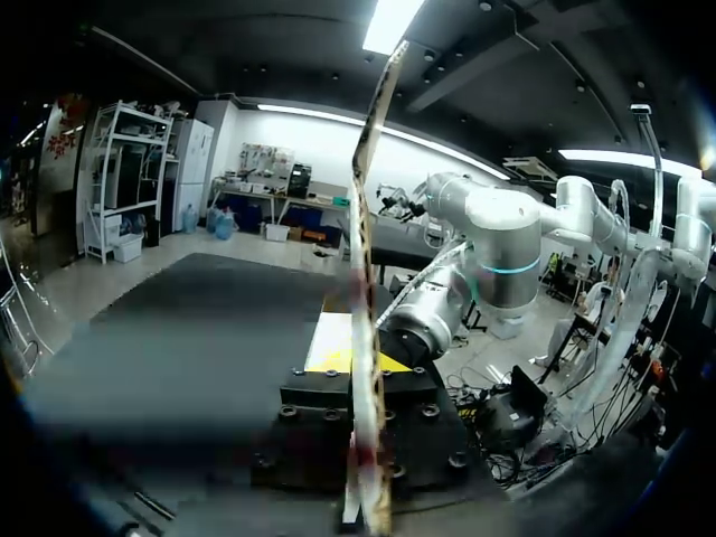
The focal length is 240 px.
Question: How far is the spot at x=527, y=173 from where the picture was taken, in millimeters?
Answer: approx. 4205 mm

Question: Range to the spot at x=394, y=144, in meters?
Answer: approx. 4.605 m

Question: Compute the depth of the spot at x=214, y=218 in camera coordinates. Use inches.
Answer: approx. 131.2 in

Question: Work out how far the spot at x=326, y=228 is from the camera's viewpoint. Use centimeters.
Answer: approx. 437.3 cm

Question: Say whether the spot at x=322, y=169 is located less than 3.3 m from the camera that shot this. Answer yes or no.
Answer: no

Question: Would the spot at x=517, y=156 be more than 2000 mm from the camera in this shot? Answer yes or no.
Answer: yes

